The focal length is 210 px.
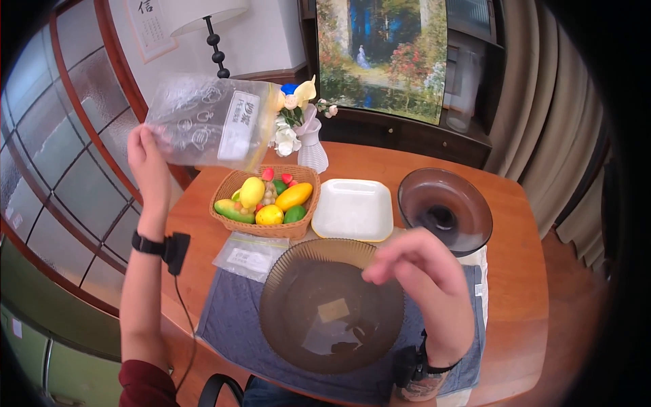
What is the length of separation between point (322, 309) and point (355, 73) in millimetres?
902

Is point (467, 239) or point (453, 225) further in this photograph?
point (453, 225)

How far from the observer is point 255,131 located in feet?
1.016

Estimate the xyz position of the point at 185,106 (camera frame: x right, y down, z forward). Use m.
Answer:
(-0.158, -0.145, 0.228)

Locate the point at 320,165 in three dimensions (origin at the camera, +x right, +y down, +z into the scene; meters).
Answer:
(0.061, -0.143, 0.636)

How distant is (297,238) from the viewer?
503 mm

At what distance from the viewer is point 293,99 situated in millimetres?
445

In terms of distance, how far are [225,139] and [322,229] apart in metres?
0.313

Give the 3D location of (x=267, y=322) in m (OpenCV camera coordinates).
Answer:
(-0.059, 0.198, 0.331)

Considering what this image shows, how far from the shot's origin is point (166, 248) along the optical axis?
10.13 inches

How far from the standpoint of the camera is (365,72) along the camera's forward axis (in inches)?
28.41

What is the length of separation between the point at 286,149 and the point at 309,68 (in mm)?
650

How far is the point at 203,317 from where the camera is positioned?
0.414 meters

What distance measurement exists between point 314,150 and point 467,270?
0.540 metres

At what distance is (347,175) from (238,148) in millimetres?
407

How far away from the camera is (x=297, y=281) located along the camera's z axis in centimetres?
41.3

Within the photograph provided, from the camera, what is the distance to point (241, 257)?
49.0 centimetres

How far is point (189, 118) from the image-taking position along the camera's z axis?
0.828 ft

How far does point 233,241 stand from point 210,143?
0.307 m
